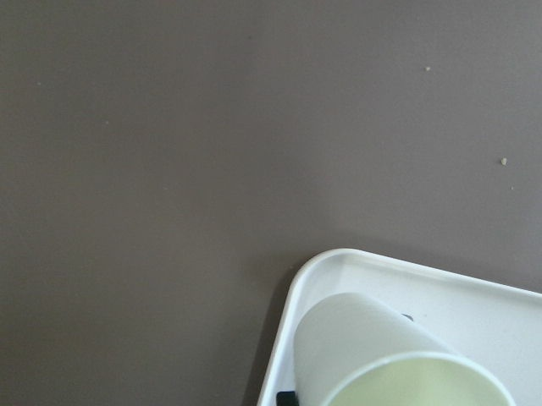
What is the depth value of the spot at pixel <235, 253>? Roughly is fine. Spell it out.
two hundred forty-three millimetres
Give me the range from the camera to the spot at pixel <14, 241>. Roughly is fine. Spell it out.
two hundred twenty-six millimetres
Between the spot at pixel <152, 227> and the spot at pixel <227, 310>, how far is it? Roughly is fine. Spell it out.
seventy millimetres
